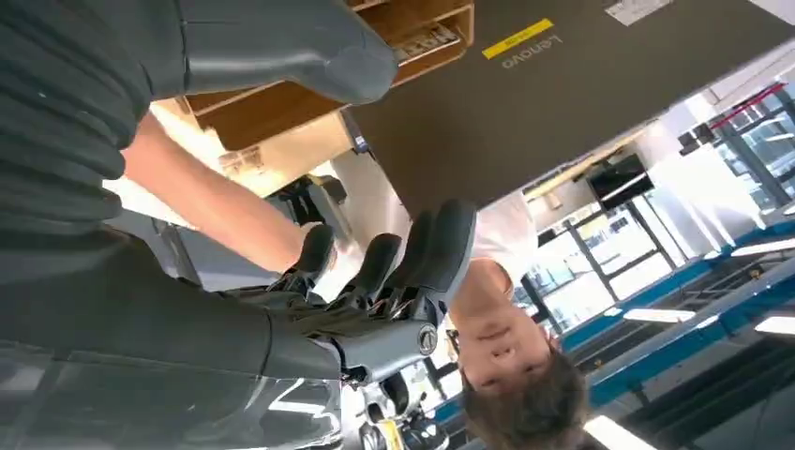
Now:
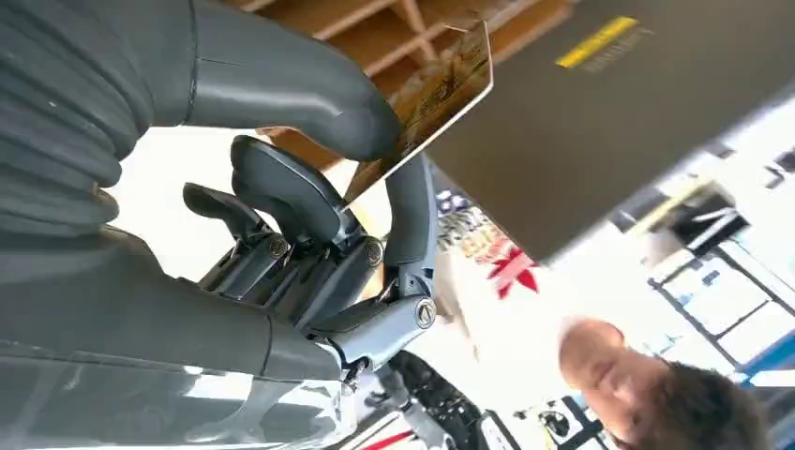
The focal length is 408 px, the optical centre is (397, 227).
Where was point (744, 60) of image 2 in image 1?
[620, 90]
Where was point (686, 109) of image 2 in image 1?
[568, 124]
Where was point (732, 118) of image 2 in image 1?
[596, 141]
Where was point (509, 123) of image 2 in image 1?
[431, 104]
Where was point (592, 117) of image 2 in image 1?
[497, 114]
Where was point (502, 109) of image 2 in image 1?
[427, 88]
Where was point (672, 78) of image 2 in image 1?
[567, 92]
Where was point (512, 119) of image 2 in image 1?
[434, 101]
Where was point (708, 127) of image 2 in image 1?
[578, 144]
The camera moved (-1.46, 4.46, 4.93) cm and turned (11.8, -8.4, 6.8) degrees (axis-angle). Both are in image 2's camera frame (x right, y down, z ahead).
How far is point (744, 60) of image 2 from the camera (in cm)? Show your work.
Match in image 1: (620, 90)
Lens distortion: small
Without the rotation = (620, 90) rotated by (-11.8, 8.4, -6.8) degrees = (675, 141)
Disparity in y = 141 - 60 = 81 px
Pixels from centre = 141 - 227 = -86 px
Depth = (focal length · move down - pixels from centre · move ahead) / disparity = (408 · 4.46 - (-86) · 4.93) / 81 = (1819.68 - (-423.98)) / 81 = 2243.66 / 81 = 27.7 cm
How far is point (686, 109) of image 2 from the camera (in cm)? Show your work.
Match in image 1: (568, 124)
Lens distortion: small
Without the rotation = (568, 124) rotated by (-11.8, 8.4, -6.8) degrees = (626, 182)
Disparity in y = 182 - 109 = 73 px
Pixels from centre = 182 - 227 = -45 px
Depth = (focal length · move down - pixels from centre · move ahead) / disparity = (408 · 4.46 - (-45) · 4.93) / 73 = (1819.68 - (-221.85)) / 73 = 2041.53 / 73 = 28.0 cm
